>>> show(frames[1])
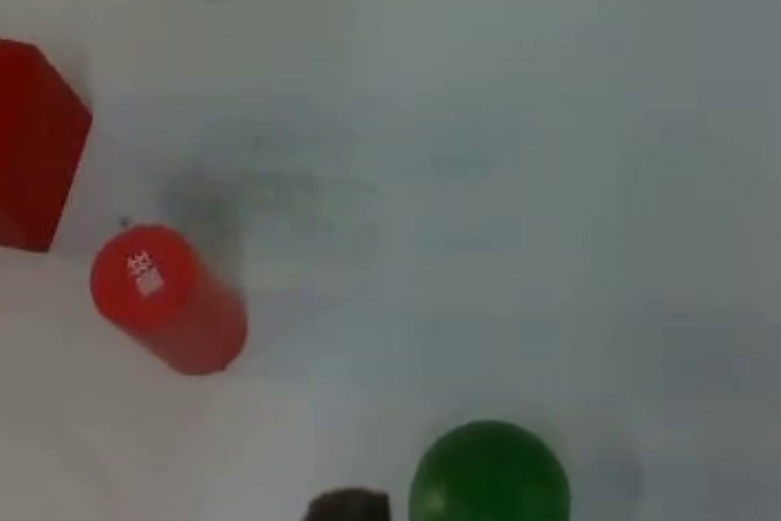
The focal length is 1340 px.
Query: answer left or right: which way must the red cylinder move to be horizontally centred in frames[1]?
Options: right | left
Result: right
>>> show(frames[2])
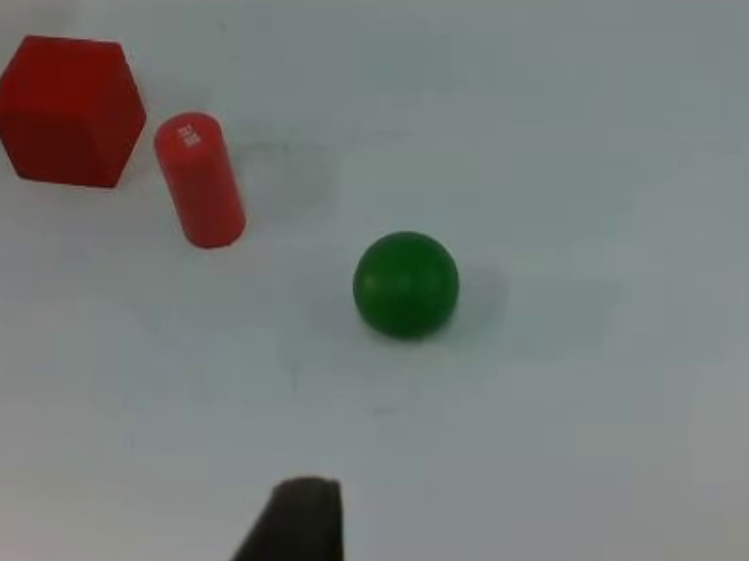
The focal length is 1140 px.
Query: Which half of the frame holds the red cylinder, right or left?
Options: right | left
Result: left
